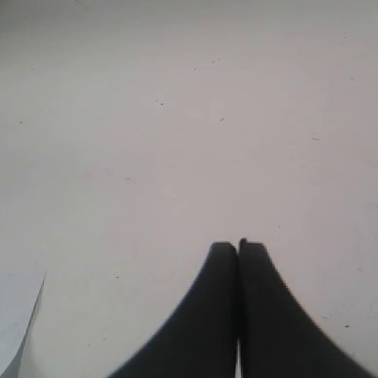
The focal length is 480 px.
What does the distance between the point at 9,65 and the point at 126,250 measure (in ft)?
0.845

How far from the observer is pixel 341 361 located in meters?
0.070

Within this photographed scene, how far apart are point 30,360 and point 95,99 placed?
0.219 m

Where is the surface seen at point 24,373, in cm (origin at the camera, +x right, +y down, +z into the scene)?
(-8.0, 9.0, 25.6)

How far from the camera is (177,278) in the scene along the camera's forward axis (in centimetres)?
28.0

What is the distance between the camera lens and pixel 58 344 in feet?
0.865

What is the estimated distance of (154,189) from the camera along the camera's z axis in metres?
0.330

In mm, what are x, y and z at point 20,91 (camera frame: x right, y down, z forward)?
(-145, -85, 429)

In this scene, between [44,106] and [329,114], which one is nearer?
[329,114]

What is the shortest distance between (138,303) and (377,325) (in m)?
0.126

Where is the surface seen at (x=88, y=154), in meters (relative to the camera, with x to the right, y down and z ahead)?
(-0.073, -0.026, 0.362)

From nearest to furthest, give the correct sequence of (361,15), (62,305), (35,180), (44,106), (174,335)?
(174,335)
(62,305)
(35,180)
(44,106)
(361,15)

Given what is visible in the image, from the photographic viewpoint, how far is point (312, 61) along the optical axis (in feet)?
1.370

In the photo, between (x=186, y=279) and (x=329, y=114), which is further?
(x=329, y=114)

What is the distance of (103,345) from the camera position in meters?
0.260

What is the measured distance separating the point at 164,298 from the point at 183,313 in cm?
19.1

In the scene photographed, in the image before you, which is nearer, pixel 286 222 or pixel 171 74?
pixel 286 222

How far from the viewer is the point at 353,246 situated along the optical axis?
28.0 centimetres

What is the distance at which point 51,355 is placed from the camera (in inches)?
10.23

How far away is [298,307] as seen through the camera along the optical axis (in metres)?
0.085

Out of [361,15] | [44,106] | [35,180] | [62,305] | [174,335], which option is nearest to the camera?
[174,335]

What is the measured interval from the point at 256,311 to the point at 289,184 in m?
0.241

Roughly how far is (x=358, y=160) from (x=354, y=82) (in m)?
0.097
